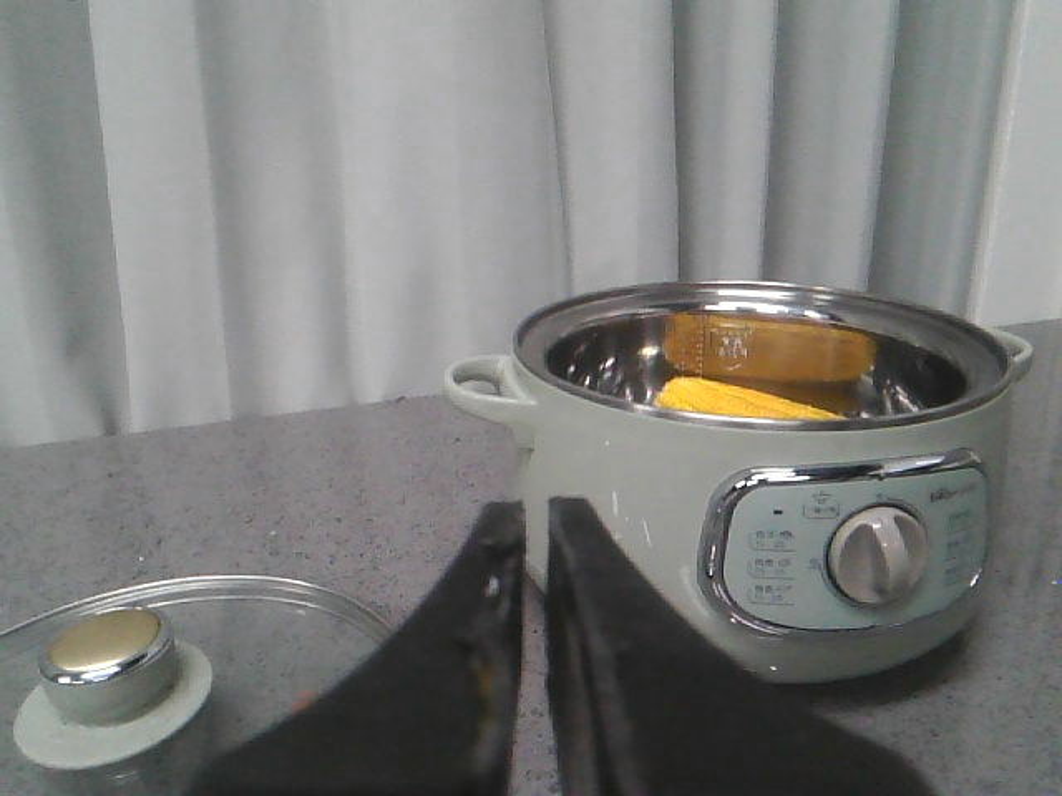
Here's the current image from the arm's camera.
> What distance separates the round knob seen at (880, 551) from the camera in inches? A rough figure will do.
I'd estimate 12 inches.
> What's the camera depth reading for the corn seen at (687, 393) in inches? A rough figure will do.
I'd say 19 inches.
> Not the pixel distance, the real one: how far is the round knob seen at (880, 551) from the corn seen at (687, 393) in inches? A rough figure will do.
Roughly 7 inches in a straight line.
